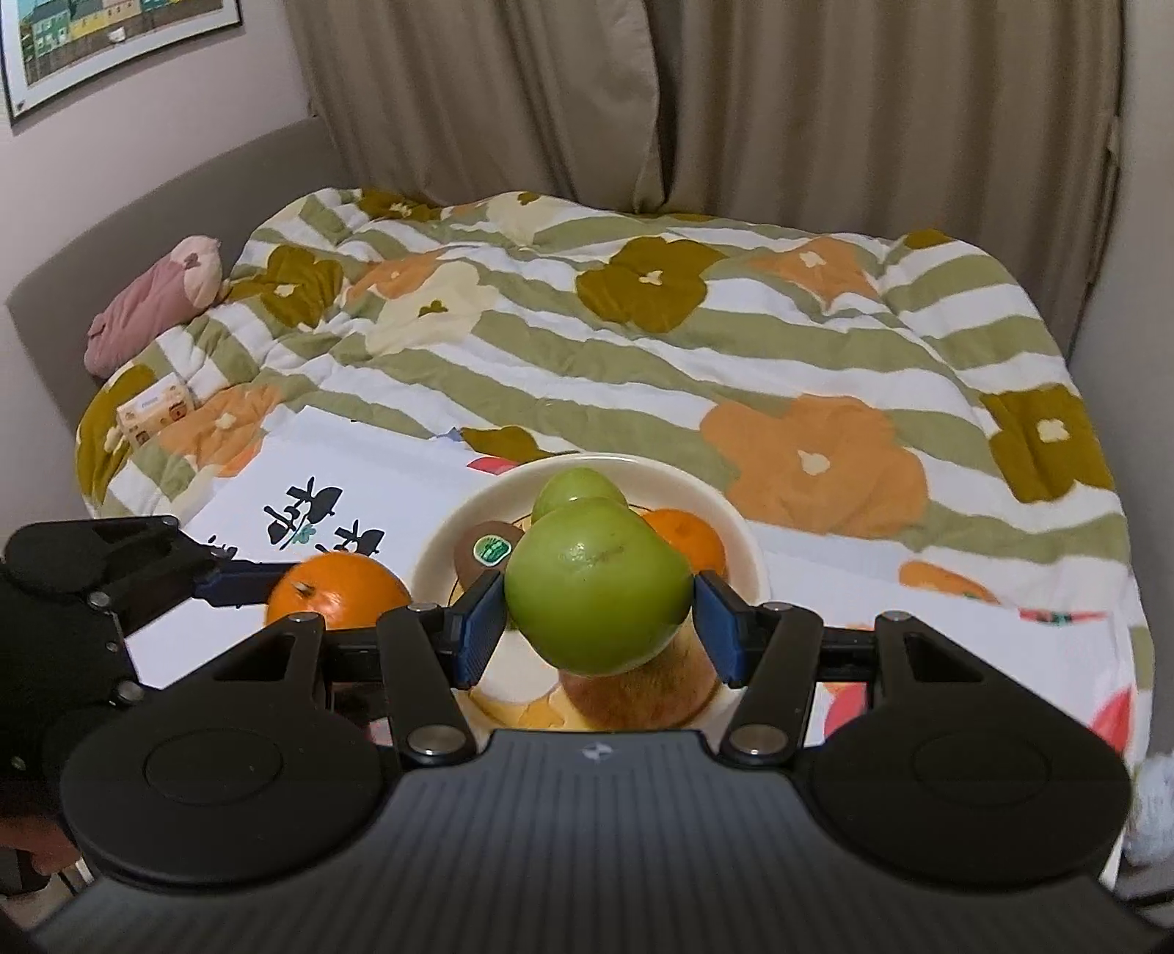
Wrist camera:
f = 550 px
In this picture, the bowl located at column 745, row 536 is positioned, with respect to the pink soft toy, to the right.
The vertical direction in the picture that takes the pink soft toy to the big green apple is down.
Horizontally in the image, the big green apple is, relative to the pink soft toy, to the right.
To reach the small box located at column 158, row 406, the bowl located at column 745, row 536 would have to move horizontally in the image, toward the left.
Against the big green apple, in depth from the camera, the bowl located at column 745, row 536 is farther.
